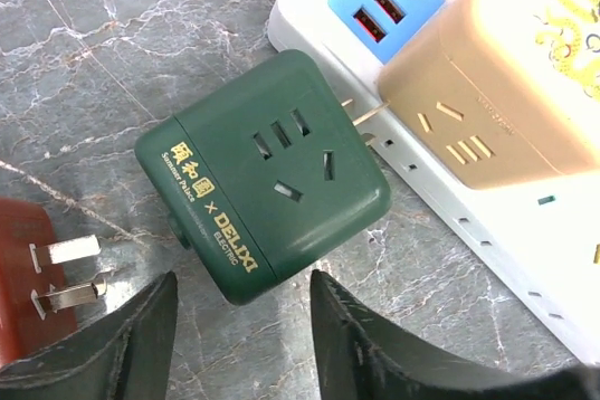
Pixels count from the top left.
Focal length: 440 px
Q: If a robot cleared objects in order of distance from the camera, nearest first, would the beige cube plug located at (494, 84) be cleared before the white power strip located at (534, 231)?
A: yes
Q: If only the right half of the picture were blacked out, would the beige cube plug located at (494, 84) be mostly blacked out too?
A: yes
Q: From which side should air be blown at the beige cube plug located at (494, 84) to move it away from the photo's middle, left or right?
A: left
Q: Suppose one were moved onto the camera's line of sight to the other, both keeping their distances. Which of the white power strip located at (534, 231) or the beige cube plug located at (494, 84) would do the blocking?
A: the beige cube plug
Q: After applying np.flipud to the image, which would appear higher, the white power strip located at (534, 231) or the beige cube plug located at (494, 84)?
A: the white power strip
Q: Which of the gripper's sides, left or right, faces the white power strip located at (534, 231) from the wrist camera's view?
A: right
